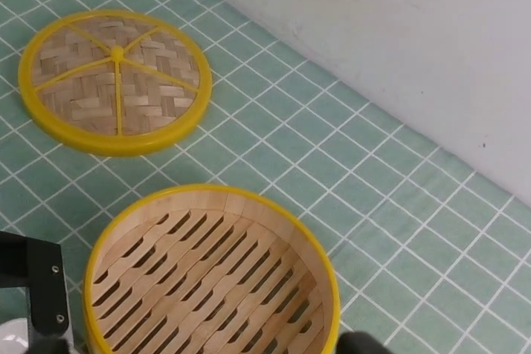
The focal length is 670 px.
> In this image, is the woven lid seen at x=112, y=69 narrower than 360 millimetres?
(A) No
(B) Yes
B
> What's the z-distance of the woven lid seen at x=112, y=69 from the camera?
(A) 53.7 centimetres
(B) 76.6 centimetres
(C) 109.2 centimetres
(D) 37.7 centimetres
B
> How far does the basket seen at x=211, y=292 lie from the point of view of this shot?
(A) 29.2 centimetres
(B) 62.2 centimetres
B
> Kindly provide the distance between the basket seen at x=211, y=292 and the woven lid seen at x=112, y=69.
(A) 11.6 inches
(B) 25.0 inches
A
